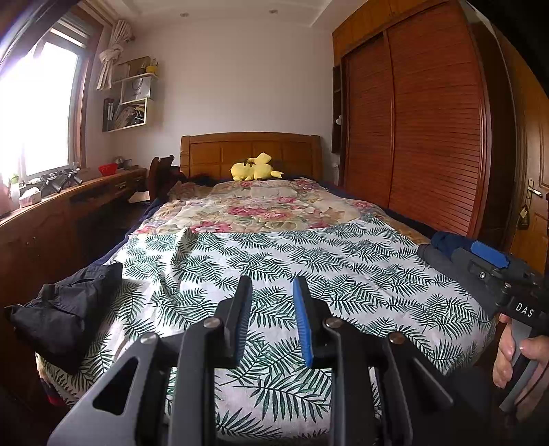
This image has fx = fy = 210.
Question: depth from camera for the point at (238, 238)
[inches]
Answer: Close to 32.7 in.

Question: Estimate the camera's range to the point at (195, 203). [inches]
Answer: Approximately 52.6 in.

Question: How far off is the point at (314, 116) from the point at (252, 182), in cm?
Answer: Just about 105.5 cm.

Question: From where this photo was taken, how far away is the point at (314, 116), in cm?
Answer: That's 202.2 cm.

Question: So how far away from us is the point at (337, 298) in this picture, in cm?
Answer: Depth: 50.0 cm.

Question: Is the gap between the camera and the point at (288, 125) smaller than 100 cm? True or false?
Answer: false

